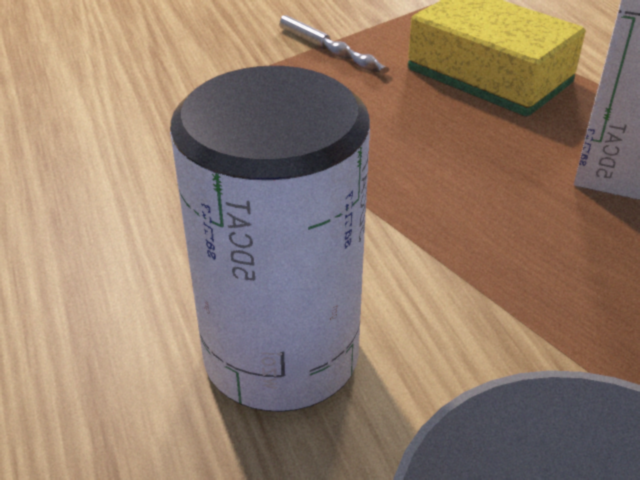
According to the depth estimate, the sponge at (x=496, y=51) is 47 centimeters from the camera.
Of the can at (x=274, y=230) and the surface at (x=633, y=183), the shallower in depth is the can at (x=274, y=230).
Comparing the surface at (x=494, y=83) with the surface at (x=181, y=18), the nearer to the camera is the surface at (x=494, y=83).
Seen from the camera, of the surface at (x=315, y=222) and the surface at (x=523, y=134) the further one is the surface at (x=523, y=134).
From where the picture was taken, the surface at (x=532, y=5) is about 61 centimeters away.
